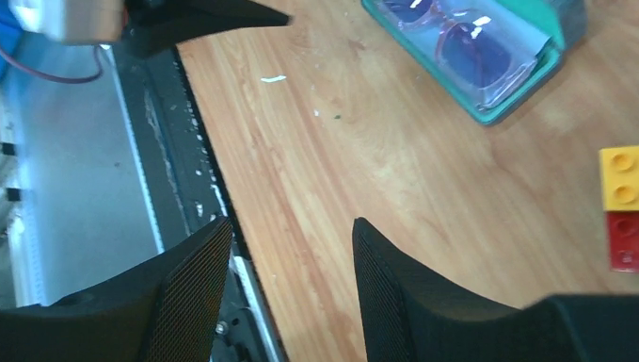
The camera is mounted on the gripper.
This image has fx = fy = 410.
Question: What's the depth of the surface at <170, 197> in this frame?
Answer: 501 mm

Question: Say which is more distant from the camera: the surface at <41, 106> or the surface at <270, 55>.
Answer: the surface at <41, 106>

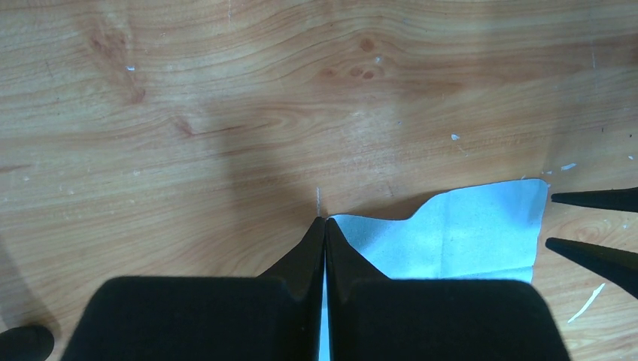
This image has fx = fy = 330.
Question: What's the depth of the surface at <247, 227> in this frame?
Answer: 146 mm

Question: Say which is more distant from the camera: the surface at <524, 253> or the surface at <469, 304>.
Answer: the surface at <524, 253>

